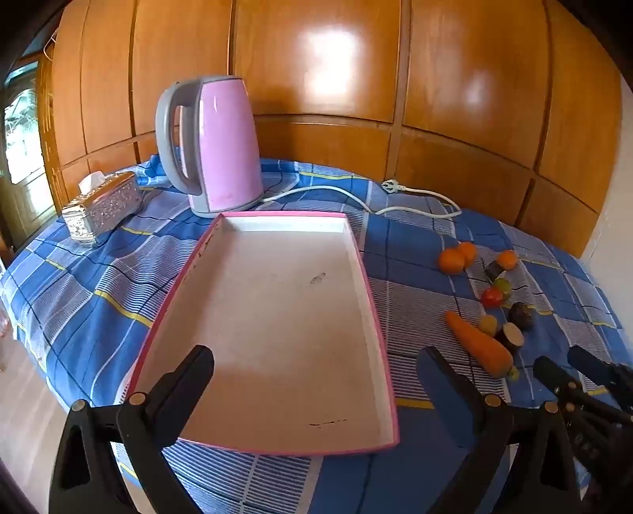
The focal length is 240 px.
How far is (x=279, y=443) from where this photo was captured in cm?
13.7

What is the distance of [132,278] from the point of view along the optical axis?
259mm

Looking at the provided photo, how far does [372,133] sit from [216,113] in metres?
0.328

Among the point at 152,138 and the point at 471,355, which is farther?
the point at 152,138

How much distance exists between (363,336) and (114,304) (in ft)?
0.932

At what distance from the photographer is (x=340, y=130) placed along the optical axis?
461mm

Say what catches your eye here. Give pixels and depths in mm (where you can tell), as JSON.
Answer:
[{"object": "pink kettle", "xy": [222, 146], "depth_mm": 316}, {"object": "silver tissue box", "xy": [103, 206]}]

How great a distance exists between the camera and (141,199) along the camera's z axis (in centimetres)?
43.2

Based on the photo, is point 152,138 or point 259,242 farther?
point 152,138

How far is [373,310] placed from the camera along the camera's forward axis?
199 mm

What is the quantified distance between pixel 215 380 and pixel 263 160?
493mm

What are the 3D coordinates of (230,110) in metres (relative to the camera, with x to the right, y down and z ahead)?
(-0.127, -0.252, 0.293)

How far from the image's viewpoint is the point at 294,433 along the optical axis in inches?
5.63

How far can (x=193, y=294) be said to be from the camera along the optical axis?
0.765ft

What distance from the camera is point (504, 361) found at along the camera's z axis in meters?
0.167

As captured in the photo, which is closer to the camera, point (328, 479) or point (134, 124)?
point (328, 479)

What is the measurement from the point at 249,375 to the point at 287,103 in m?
0.531

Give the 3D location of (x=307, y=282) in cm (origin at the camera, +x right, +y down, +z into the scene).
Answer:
(-0.7, 0.8, 26.5)
